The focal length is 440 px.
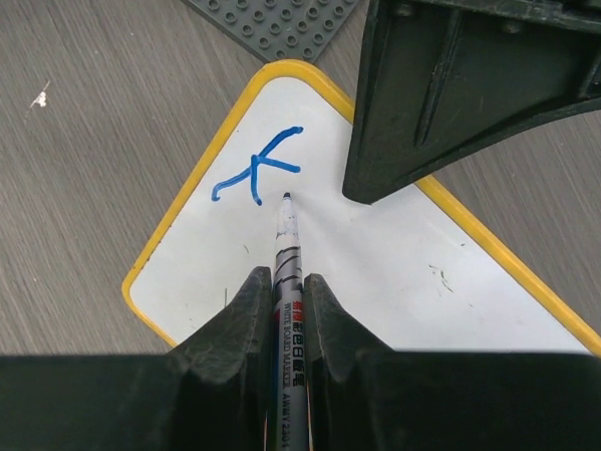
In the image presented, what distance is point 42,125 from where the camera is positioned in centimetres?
31.1

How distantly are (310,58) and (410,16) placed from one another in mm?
239

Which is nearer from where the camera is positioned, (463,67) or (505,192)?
(463,67)

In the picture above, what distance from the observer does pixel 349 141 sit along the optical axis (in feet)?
0.57

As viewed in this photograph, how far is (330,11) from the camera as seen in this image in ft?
1.19

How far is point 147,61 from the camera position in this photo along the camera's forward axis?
1.088 feet

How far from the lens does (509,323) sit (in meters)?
0.18

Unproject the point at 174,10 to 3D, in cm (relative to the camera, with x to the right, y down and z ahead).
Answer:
(-9.9, -16.9, 34.0)

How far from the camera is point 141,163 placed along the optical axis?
0.32 metres

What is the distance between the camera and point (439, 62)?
0.13 m

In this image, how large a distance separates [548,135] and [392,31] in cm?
33.8

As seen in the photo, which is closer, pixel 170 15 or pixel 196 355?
pixel 196 355

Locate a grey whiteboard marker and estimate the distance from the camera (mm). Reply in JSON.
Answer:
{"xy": [286, 240], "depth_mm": 157}

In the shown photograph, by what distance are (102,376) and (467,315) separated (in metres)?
0.18

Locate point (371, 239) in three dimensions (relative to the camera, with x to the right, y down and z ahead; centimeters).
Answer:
(3.1, 0.6, 19.0)

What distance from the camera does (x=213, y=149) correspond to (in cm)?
20.0

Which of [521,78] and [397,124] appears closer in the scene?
[521,78]

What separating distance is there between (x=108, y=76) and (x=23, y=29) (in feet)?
0.22
